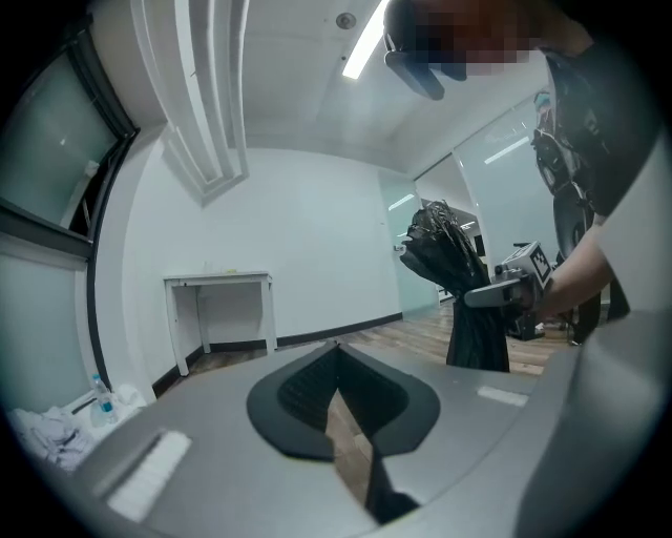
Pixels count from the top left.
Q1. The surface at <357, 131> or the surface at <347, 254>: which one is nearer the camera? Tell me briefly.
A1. The surface at <347, 254> is in front.

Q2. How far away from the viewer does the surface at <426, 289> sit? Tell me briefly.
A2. Somewhere near 231 cm.

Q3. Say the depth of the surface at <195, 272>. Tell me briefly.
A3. About 131 cm.

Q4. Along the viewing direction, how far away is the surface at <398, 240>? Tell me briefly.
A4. The surface at <398, 240> sits about 227 cm away.

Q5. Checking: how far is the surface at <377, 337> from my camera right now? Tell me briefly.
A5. 155 cm.

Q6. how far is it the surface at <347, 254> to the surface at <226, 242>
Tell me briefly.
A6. Somewhere around 142 cm.

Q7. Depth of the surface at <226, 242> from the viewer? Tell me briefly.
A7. 154 cm, roughly.

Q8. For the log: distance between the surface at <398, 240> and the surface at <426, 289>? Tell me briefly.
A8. Somewhere around 92 cm.

